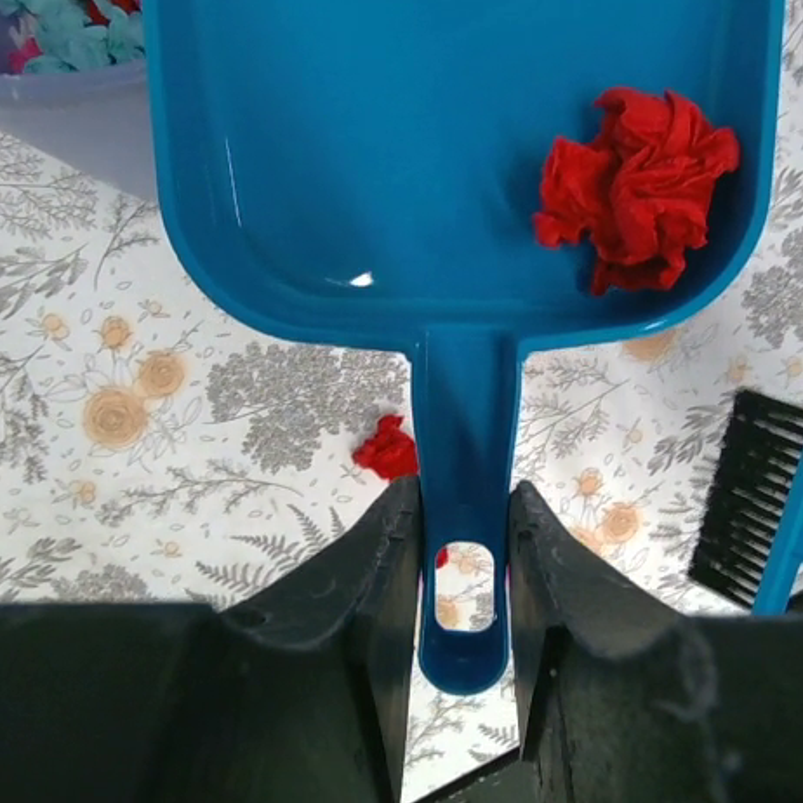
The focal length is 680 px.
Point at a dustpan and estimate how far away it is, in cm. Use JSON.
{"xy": [355, 127], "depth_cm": 14.7}
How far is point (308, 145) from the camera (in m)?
0.145
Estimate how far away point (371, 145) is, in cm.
14.7
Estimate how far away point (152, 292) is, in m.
0.438
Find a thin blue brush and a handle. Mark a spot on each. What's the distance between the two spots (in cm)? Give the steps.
Thin blue brush: at (765, 522), depth: about 27.6 cm
Handle: at (466, 371), depth: about 13.3 cm
Difference in the image plane: about 13.3 cm
Depth difference = 27.6 - 13.3 = 14.3 cm
Distance = sqrt(difference in the image plane^2 + depth difference^2) = sqrt(13.3^2 + 14.3^2) = 19.5 cm
